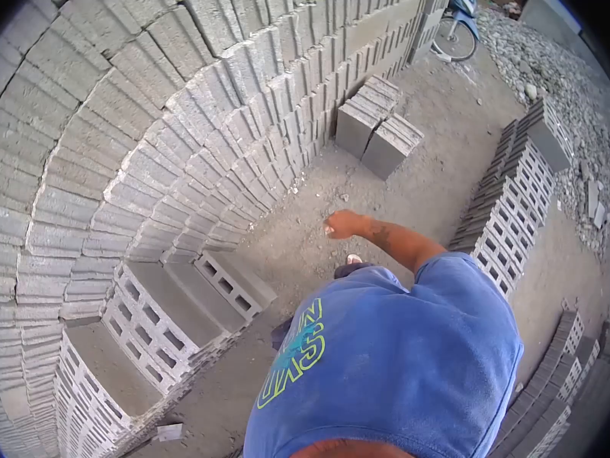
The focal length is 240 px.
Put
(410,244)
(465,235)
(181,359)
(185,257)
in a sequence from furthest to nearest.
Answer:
(465,235)
(185,257)
(181,359)
(410,244)

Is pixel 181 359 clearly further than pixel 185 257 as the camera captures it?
No

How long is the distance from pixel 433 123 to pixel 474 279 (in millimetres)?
1645

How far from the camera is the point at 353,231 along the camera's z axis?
56.5 centimetres

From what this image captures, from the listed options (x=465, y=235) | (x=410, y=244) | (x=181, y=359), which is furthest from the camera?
(x=465, y=235)

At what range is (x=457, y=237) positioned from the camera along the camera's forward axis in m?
1.198

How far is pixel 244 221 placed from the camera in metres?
1.338

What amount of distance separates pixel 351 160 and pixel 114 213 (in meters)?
1.320

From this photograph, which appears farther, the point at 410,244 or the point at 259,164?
the point at 259,164

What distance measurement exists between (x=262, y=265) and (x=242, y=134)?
844 millimetres

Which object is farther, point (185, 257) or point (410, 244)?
point (185, 257)

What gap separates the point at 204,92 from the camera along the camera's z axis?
51.0cm

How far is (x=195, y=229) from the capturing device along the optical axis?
93.6cm

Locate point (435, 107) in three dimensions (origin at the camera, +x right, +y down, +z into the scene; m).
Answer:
(1.004, -0.939, 1.418)

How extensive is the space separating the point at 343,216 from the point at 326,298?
0.276m

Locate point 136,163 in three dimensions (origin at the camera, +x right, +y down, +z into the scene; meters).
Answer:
(-0.437, -0.179, 0.480)

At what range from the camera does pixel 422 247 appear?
37.1cm

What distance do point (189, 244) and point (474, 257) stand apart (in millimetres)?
1322

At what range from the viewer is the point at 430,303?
0.176 metres

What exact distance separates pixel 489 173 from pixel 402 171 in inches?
27.26

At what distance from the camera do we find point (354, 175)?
4.740ft

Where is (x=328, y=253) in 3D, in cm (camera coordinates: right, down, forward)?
(14.1, 14.7, 138.7)

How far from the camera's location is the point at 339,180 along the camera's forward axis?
1.436 m
